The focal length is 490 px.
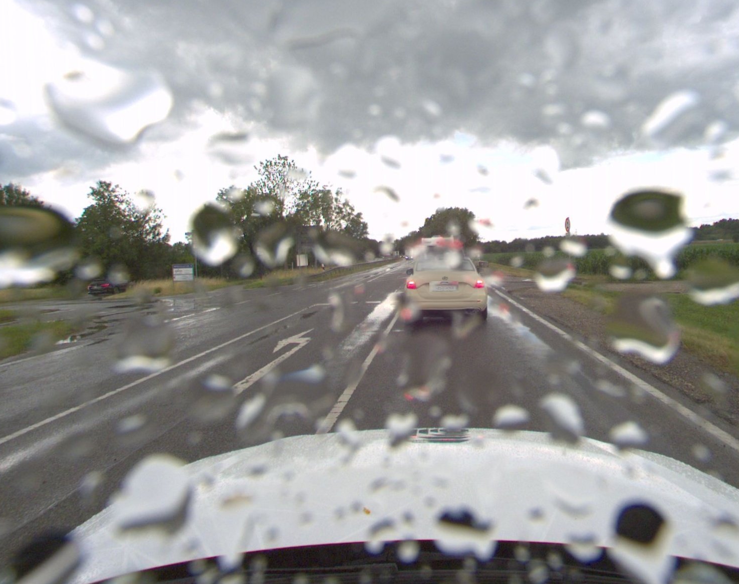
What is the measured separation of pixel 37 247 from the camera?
5974cm

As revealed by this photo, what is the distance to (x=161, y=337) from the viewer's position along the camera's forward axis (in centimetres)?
1066

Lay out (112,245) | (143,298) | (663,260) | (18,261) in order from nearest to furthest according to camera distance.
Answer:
1. (663,260)
2. (143,298)
3. (112,245)
4. (18,261)

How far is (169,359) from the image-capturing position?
7670 millimetres

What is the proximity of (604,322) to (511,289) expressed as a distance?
820 centimetres

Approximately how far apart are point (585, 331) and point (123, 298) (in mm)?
31479

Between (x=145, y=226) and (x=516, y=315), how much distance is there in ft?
175

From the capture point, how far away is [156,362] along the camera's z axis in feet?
24.9

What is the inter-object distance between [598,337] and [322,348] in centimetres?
468

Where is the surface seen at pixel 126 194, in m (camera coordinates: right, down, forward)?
(-25.88, -10.61, 55.15)

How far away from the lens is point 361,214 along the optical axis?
65867 mm

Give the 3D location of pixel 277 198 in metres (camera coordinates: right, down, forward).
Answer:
(-9.64, -10.20, 53.66)

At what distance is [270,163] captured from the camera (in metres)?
49.6

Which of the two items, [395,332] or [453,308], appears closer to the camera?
[395,332]

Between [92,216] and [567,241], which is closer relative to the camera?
[567,241]

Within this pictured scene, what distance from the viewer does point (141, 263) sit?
53.4 m

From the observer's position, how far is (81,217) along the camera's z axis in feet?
167

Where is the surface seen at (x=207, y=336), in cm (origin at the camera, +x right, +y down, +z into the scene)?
(-320, 84, 1042)

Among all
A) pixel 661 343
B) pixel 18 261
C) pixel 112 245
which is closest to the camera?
pixel 661 343

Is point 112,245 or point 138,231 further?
point 138,231

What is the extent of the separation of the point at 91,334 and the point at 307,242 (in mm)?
36921

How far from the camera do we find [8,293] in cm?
4534

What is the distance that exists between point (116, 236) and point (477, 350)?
166ft
